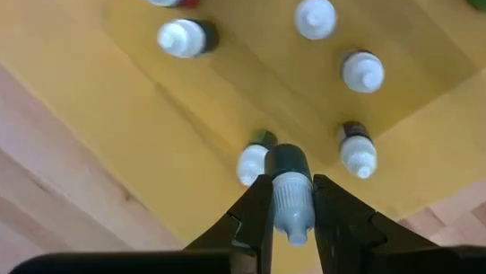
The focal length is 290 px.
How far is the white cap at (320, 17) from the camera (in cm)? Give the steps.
Actual span ≈ 1.8 cm
Edge pixels: (295, 17), (336, 17)
Span in pixels = 336 − 295 = 41 px
Depth = focal length × actual span ÷ span in pixels = 290 × 1.8 ÷ 41 = 12.7 cm
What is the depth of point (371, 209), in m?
0.078
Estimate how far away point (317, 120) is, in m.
0.178
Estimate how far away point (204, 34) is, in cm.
14.5
